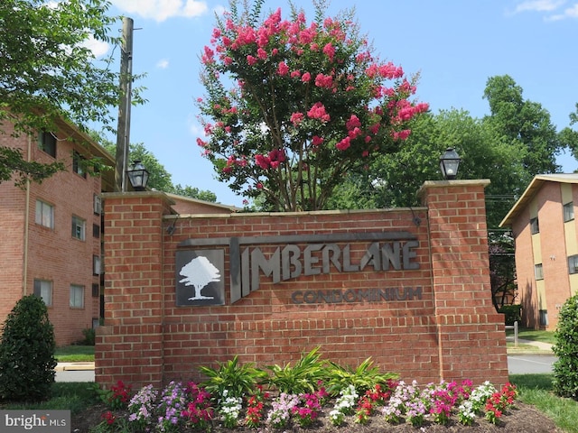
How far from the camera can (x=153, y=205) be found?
8.07m

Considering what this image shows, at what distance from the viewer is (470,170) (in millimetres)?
35531

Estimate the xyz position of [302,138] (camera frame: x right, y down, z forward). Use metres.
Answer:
(0.26, -1.47, 10.84)

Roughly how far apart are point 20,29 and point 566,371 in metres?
9.42

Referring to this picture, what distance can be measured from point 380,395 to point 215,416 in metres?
1.98

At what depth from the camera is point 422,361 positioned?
776 cm

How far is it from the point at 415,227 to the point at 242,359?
301 centimetres

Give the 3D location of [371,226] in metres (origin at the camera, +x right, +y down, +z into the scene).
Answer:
(1.16, 0.15, 8.08)

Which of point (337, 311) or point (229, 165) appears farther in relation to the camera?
point (229, 165)

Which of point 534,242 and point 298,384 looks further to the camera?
point 534,242

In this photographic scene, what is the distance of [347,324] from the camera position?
783 cm

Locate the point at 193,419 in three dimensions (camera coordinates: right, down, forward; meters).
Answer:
(-1.07, 2.28, 6.45)

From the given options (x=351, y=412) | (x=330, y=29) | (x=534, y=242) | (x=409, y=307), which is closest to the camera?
(x=351, y=412)

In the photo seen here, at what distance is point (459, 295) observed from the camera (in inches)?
307

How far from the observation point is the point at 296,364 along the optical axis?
7578 millimetres

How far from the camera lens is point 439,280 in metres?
7.83

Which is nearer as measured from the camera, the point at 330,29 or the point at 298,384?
the point at 298,384

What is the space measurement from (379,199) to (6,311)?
20050 millimetres

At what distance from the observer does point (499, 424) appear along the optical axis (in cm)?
651

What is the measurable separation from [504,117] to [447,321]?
49438 mm

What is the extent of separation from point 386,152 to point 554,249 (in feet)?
73.8

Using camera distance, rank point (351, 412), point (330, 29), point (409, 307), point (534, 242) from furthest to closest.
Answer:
point (534, 242)
point (330, 29)
point (409, 307)
point (351, 412)

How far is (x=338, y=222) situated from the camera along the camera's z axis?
808 centimetres
